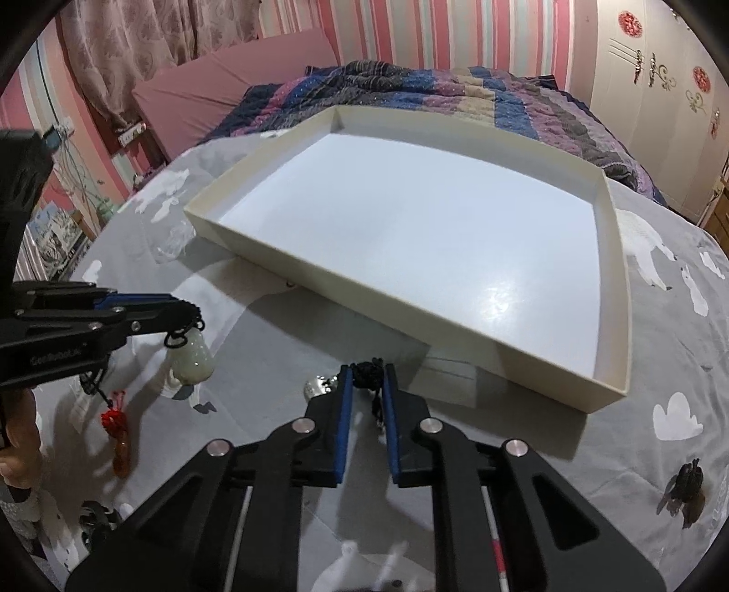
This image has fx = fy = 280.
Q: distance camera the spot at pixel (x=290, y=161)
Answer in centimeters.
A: 28.5 centimeters
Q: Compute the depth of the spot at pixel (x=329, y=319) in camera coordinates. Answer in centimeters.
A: 16.3 centimeters
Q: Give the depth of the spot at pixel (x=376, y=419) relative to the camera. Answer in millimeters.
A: 126 millimeters
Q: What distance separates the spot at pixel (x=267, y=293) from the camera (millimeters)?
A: 181 millimeters
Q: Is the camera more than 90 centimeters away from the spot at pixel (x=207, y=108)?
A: Yes
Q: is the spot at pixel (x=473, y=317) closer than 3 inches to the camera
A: No
